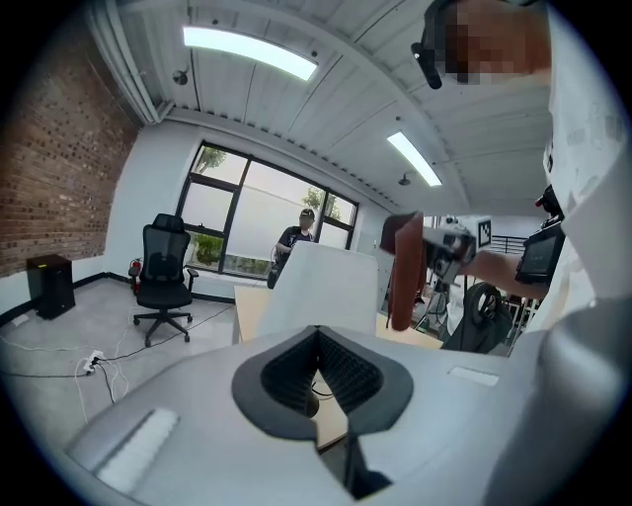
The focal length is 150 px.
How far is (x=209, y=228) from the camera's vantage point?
2176 mm

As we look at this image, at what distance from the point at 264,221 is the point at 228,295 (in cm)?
142.2

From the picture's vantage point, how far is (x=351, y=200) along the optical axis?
3.42 meters

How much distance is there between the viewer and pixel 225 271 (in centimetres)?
236.8

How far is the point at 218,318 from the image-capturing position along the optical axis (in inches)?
65.98

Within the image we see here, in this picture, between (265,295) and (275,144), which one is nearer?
(265,295)

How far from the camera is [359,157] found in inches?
89.26

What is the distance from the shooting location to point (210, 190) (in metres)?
2.11

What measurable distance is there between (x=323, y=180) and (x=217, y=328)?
3.04 meters

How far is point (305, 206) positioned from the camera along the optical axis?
2.95 metres

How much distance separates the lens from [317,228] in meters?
3.11

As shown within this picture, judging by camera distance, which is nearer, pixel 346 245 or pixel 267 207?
pixel 267 207

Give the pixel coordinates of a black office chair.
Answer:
(161, 270)

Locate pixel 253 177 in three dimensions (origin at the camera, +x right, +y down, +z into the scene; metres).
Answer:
(-1.119, -1.368, 2.420)

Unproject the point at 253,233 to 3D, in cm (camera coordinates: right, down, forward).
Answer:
(-109.9, -33.8, 252.8)

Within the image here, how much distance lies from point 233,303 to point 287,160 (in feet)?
8.69

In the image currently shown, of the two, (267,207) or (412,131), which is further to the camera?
(267,207)

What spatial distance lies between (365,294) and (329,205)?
10.499 ft
